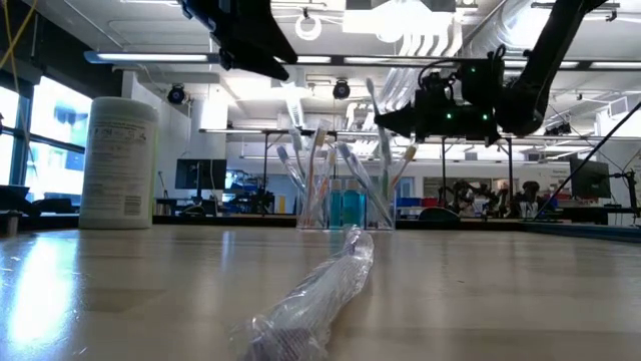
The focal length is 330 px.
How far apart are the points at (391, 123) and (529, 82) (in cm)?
22.4
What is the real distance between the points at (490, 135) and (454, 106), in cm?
7.9
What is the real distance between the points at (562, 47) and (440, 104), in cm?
18.9
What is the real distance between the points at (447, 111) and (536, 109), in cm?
13.2
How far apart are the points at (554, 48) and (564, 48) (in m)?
0.026
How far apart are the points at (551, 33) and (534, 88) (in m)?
0.087
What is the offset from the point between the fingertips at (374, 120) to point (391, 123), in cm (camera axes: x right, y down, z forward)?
2.8, 1.0, -2.5
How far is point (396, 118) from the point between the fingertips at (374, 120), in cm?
4.5
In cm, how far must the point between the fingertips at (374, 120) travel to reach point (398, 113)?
5.0
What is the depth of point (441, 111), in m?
0.580
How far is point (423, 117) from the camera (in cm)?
52.3
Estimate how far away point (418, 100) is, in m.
0.528
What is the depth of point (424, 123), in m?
0.527
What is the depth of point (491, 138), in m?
0.565
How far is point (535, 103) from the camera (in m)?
0.498
